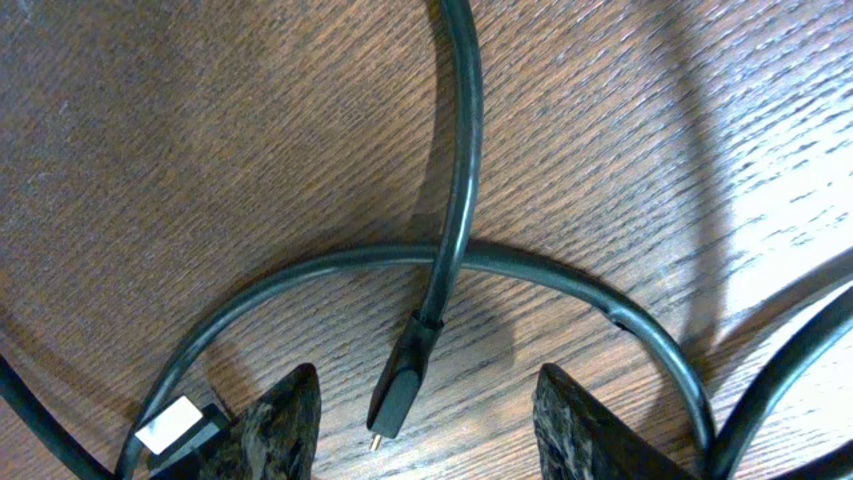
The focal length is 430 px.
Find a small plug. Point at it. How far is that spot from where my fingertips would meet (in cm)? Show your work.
Where the fingertips would meet: at (421, 397), depth ≈ 9.5 cm
Small plug: at (395, 392), depth ≈ 9.8 cm
Ahead = object depth − fingertip depth = 9.8 − 9.5 = 0.3 cm
Right of the fingertips ≈ -0.6 cm
Down from the fingertips ≈ 0.0 cm
Total distance = √(ahead² + right² + down²) = √(0.3² + (-0.6)² + 0.0²) = 0.7 cm
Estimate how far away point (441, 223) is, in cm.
10.0
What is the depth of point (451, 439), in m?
0.12
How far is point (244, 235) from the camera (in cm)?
11.0
